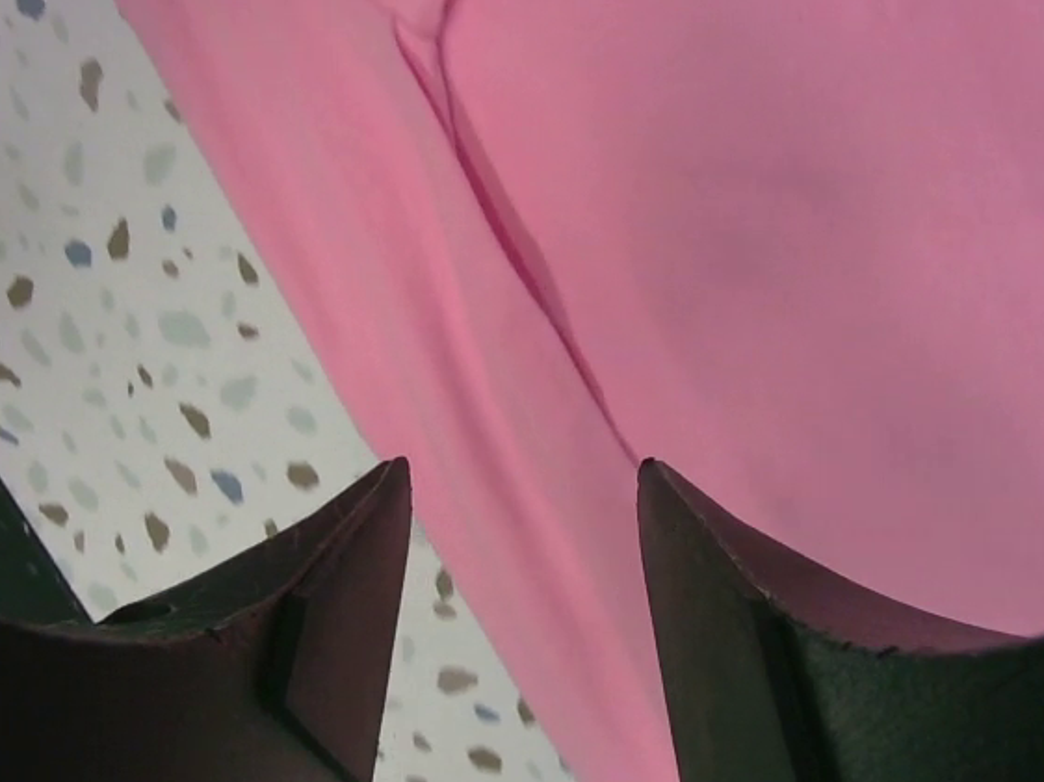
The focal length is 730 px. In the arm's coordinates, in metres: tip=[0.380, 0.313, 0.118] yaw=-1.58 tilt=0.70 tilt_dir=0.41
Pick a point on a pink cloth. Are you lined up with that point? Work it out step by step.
Pink cloth: at (740, 207)
Where the gripper would land if it went straight down: (626, 370)
Offset right in the picture ≈ 0.034 m
Offset up in the picture ≈ 0.054 m
Picture right, in the arm's axes = (cos(yaw), sin(yaw)) = (cos(-1.58), sin(-1.58)) = (-0.009, -1.000)
Picture up, in the arm's axes = (-sin(yaw), cos(yaw)) = (1.000, -0.009)
Move = offset right × picture right + offset up × picture up = 0.034 × (-0.009, -1.000) + 0.054 × (1.000, -0.009) = (0.054, -0.034) m
Goal = tip + move = (0.380, 0.313) + (0.054, -0.034) = (0.434, 0.279) m
Distance to move = √(0.054² + (-0.034)²) = 0.064 m
Lined up (within 0.02 m)? 0.064 ≥ 0.02, so no
